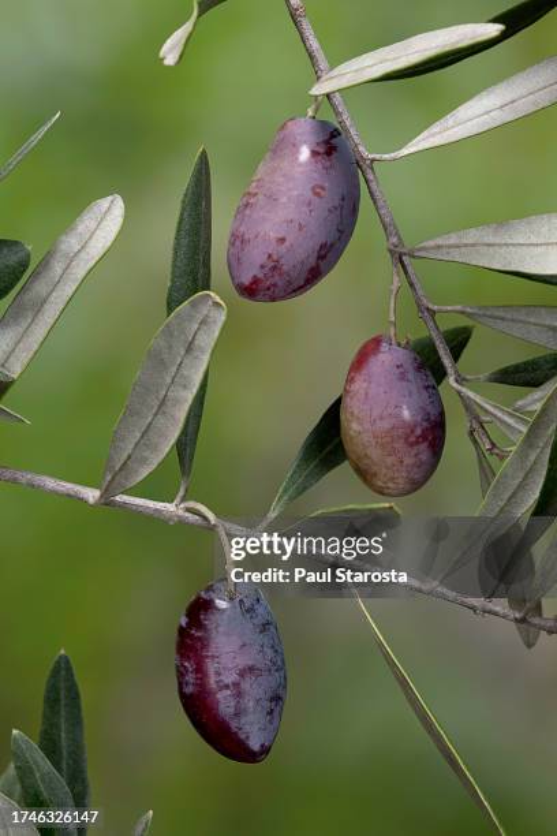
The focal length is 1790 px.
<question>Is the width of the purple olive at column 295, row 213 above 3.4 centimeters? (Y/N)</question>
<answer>N</answer>
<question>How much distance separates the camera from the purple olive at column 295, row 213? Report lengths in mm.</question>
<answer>230 millimeters, roughly.</answer>
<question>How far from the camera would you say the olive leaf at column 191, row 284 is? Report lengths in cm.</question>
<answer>25.4 centimeters, roughly.</answer>
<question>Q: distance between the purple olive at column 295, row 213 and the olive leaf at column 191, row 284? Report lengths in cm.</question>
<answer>roughly 2.9 centimeters</answer>
